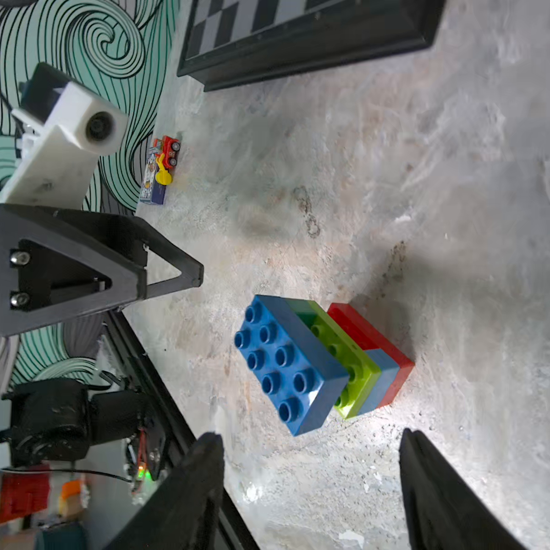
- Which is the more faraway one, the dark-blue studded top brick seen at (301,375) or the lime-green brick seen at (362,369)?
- It's the lime-green brick.
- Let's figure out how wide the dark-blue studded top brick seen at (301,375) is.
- 3.4cm
